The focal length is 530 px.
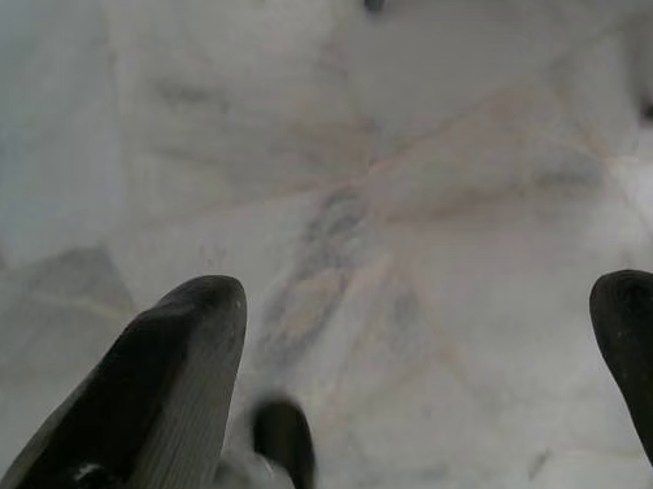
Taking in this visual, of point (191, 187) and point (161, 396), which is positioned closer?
point (161, 396)

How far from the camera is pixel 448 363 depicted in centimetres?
67.0

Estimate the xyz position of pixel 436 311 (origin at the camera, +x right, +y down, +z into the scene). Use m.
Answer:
(0.142, 0.086, 0.674)

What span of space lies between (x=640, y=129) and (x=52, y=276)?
31.88 inches

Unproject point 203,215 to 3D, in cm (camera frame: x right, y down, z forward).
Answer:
(-15.5, -3.7, 67.0)

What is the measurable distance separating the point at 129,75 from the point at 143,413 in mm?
702

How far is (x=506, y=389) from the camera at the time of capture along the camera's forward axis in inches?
26.45

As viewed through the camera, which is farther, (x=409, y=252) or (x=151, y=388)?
(x=409, y=252)

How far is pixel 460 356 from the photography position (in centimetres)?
67.1

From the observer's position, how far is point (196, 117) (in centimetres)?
67.7

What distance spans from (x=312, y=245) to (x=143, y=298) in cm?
22.2

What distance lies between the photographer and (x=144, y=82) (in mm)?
680

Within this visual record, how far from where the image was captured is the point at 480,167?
0.69 meters

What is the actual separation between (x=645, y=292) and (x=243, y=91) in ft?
2.14

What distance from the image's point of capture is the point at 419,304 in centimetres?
67.3

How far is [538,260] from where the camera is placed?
0.69 metres

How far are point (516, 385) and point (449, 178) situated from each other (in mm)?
285

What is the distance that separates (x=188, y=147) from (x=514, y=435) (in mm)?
558

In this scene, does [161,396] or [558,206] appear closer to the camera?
[161,396]

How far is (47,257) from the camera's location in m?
0.67

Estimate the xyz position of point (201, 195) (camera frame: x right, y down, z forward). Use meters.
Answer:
(-0.157, -0.063, 0.672)
